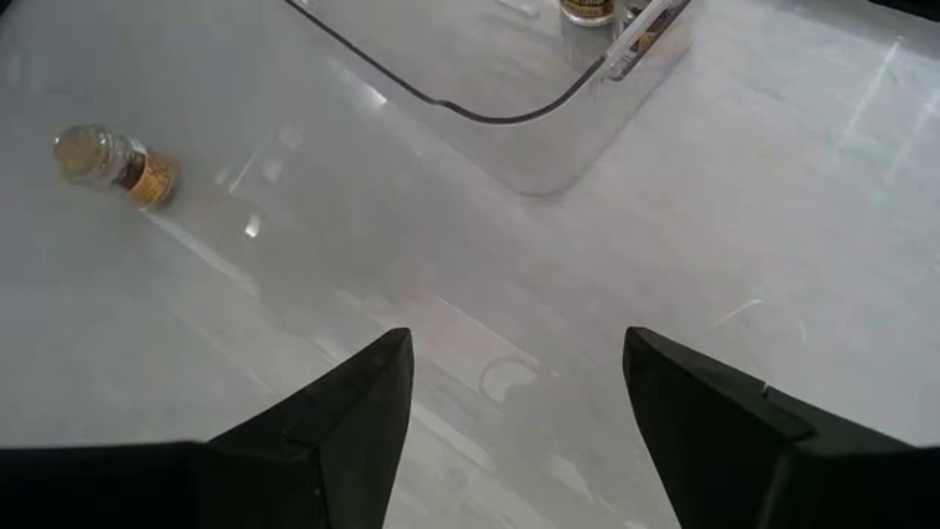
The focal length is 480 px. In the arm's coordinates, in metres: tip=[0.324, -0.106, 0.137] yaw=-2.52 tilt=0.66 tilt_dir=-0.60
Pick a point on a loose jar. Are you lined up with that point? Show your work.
Loose jar: pixel (110, 159)
Spot straight below the gripper: (572, 370)
Gap right in the image ≈ -0.268 m
Gap up in the image ≈ 0.127 m
Image right, in the arm's axes = (cos(yaw), sin(yaw)) = (cos(-2.52), sin(-2.52)) = (-0.813, -0.582)
Image up, in the arm's axes = (-sin(yaw), cos(yaw)) = (0.582, -0.813)
Move = gap right * image right + gap up * image up = -0.268 * (-0.813, -0.582) + 0.127 * (0.582, -0.813) = (0.292, 0.053) m
Target = tip + move = (0.324, -0.106) + (0.292, 0.053) = (0.616, -0.053) m
Length of the move = sqrt(0.292^2 + 0.053^2) = 0.297 m
Lined up (within 0.02 m)? 0.297 >= 0.02, so no
